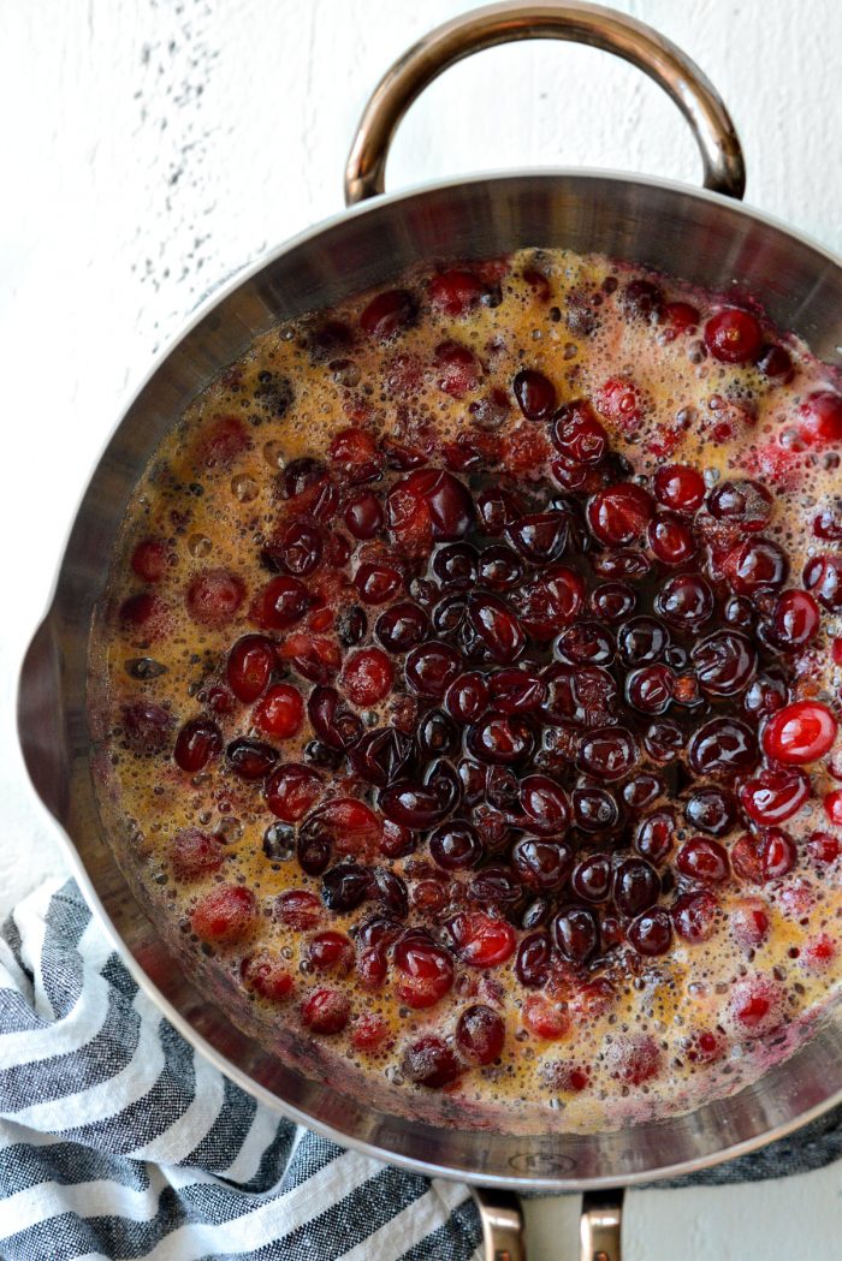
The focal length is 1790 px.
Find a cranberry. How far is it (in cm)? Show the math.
Location: (422, 970)
Opposite edges: (415, 932), (428, 1006)
Apparent span = sqrt((428 - 415)^2 + (1006 - 932)^2) = 75 px
Real span: about 1.8 cm
Depth = focal length * real span / apparent span = 1790 * 1.8 / 75 = 43.0 cm
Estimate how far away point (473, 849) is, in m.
0.428
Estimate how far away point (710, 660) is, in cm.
42.9
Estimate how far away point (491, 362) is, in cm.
43.2
